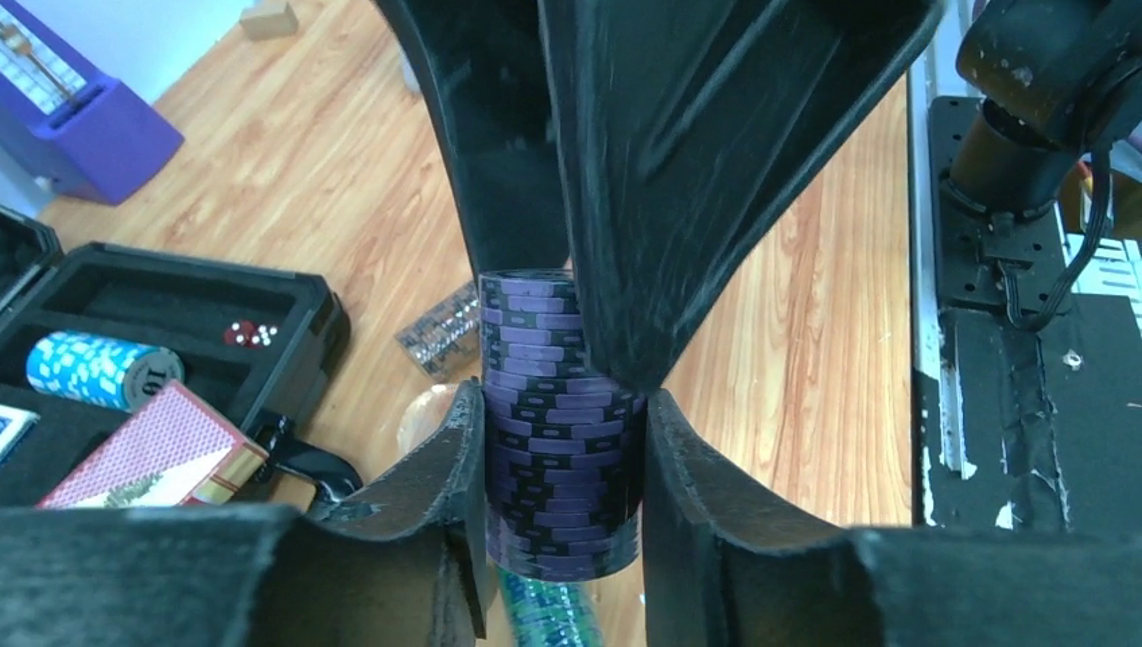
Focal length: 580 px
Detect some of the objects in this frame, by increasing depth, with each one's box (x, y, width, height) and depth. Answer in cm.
red playing card deck: [39, 381, 228, 127], 27.6 cm
white poker chip stack: [26, 332, 158, 80], 31.5 cm
red dice: [224, 319, 33, 27], 34.5 cm
black plastic case: [0, 209, 361, 296], 38.6 cm

